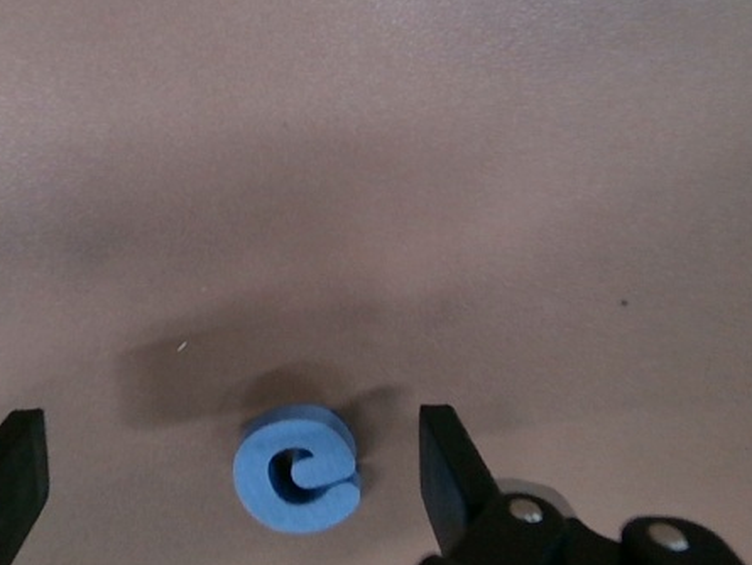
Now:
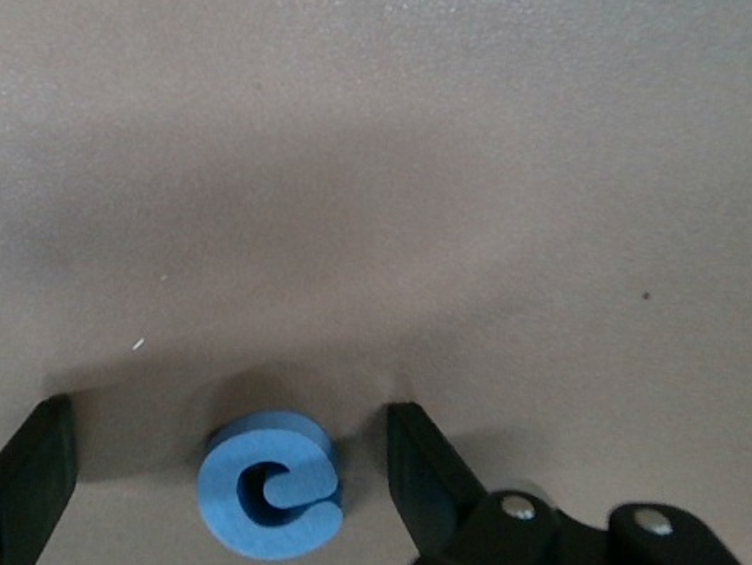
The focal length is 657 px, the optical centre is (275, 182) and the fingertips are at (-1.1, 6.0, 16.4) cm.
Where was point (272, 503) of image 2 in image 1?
[299, 484]
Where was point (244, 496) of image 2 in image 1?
[274, 477]
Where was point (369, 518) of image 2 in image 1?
[384, 497]
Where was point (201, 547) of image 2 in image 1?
[237, 521]
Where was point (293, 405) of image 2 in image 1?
[315, 396]
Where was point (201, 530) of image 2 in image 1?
[237, 506]
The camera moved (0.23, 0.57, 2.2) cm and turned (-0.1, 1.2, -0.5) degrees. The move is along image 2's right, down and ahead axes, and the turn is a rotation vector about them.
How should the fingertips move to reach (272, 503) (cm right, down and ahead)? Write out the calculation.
Match in image 1: (299, 484)
Lens distortion: small
Corrected for the turn = (299, 484) rotated by (0.1, -1.2, 0.5) degrees = (283, 483)
Parallax in y = 483 - 503 = -20 px
Pixels from centre = 483 - 182 = 301 px
Depth = (focal length * move down - pixels from centre * move ahead) / parallax = (657 * 0.57 - 301 * 2.2) / (-20) = (374.49 - 662.2) / (-20) = -287.71 / (-20) = 14.4 cm
Right of the camera = (x - centre x) * depth / focal length = (272 - 275) * 14.4 / 657 = -0.1 cm
Down from the camera = (y - centre y) * depth / focal length = (503 - 182) * 14.4 / 657 = 7.0 cm
Offset = (right, down, depth) - fingertips = (-0.1, 7.0, 14.4) - (-1.1, 6.0, 16.4) = (1.0, 1.0, -2.0) cm
Is that point where the fingertips would close? yes
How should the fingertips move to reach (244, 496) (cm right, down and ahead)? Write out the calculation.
Match in image 1: (274, 477)
Lens distortion: small
Corrected for the turn = (274, 477) rotated by (0.1, -1.2, 0.5) degrees = (258, 476)
Parallax in y = 476 - 496 = -20 px
Pixels from centre = 476 - 182 = 294 px
Depth = (focal length * move down - pixels from centre * move ahead) / parallax = (657 * 0.57 - 294 * 2.2) / (-20) = (374.49 - 646.8) / (-20) = -272.31 / (-20) = 13.6 cm
Right of the camera = (x - centre x) * depth / focal length = (244 - 275) * 13.6 / 657 = -0.6 cm
Down from the camera = (y - centre y) * depth / focal length = (496 - 182) * 13.6 / 657 = 6.5 cm
Offset = (right, down, depth) - fingertips = (-0.6, 6.5, 13.6) - (-1.1, 6.0, 16.4) = (0.5, 0.5, -2.8) cm
Is that point where the fingertips would close? maybe
